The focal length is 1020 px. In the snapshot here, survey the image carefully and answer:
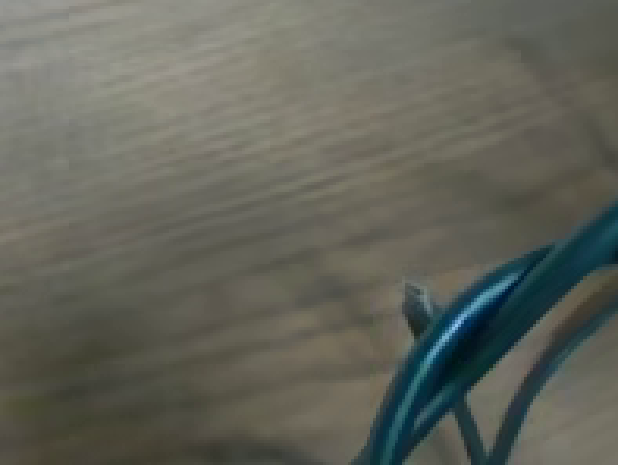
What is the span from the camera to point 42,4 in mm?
410

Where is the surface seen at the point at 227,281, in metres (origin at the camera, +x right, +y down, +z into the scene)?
(-0.028, 0.016, 0.348)

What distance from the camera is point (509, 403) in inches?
13.06

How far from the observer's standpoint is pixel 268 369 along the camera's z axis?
333mm

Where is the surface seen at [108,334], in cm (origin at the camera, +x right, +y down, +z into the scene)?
(-6.6, 3.3, 33.5)

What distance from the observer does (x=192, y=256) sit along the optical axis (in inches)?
13.87

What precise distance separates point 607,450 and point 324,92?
6.45 inches

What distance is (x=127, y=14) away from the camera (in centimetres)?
40.9

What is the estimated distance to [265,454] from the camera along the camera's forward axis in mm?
318

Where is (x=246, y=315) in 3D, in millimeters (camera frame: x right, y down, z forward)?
(-21, 27, 342)

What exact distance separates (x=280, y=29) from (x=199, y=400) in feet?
0.53

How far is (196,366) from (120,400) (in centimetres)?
2.6

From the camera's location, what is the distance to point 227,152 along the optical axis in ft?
1.24

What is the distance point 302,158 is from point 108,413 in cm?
11.7

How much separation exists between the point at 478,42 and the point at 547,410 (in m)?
0.16

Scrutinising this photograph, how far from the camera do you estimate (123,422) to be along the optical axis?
32.0cm

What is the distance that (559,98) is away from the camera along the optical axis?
1.312 ft
